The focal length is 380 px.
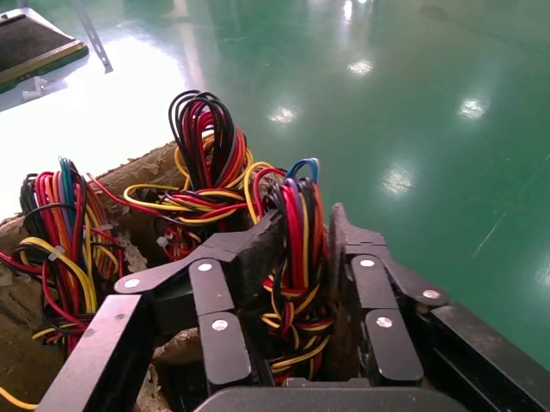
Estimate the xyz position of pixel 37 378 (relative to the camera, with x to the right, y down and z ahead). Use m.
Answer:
(-0.149, 0.108, 0.235)

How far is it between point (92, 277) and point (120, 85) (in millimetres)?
679

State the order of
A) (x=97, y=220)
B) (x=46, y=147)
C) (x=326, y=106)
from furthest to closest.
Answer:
1. (x=326, y=106)
2. (x=46, y=147)
3. (x=97, y=220)

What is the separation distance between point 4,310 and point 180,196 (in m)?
0.115

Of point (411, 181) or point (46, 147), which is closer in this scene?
point (46, 147)

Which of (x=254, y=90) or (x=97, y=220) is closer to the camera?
(x=97, y=220)

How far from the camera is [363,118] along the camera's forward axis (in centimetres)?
179.7

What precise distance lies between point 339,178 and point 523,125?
0.905m

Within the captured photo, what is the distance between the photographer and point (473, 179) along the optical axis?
149.3 centimetres

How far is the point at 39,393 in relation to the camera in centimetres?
24.1

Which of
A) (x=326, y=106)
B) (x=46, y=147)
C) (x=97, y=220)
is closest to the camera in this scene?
(x=97, y=220)

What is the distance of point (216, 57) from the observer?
2.280 m

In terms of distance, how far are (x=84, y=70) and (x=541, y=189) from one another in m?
1.798

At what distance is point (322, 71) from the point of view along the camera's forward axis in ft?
6.880

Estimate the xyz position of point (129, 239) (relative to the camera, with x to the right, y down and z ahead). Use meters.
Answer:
(-0.085, 0.019, 0.220)

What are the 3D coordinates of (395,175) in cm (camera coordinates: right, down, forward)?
(50.0, -12.6, 154.3)

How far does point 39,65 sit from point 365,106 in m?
1.391

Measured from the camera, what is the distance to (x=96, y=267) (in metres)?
0.188

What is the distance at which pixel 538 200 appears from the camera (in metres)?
1.394

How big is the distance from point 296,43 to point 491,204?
1.531m

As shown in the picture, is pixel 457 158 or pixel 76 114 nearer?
pixel 76 114

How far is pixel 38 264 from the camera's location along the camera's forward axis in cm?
18.5

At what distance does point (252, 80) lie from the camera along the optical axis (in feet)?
6.852
